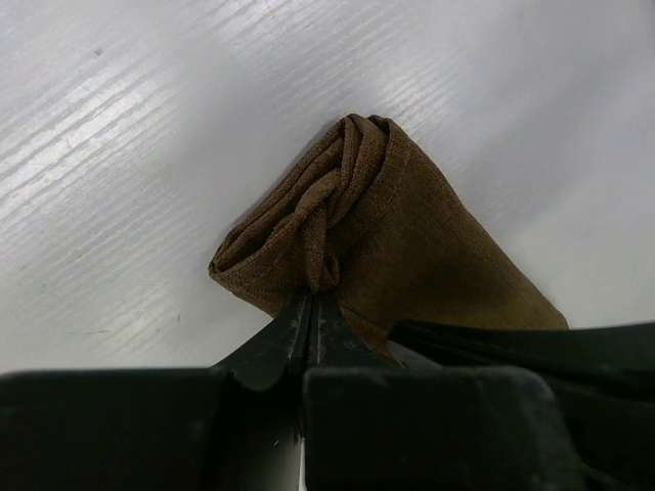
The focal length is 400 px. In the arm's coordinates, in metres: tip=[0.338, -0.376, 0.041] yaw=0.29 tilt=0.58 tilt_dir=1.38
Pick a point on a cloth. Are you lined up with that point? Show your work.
Cloth: at (364, 222)
Where the gripper would land: (299, 268)
Error right in the image ~ 0.020 m
Error up in the image ~ 0.025 m
Image right, in the arm's axes = (cos(yaw), sin(yaw)) = (cos(0.29), sin(0.29)) = (0.958, 0.286)
Image up, in the arm's axes = (-sin(yaw), cos(yaw)) = (-0.286, 0.958)
Move = error right * image right + error up * image up = 0.020 * (0.958, 0.286) + 0.025 * (-0.286, 0.958) = (0.012, 0.030) m
Target = tip + move = (0.338, -0.376) + (0.012, 0.030) = (0.350, -0.346) m
Distance to move = sqrt(0.012**2 + 0.030**2) = 0.032 m
Lined up (within 0.02 m)? 0.032 >= 0.02, so no
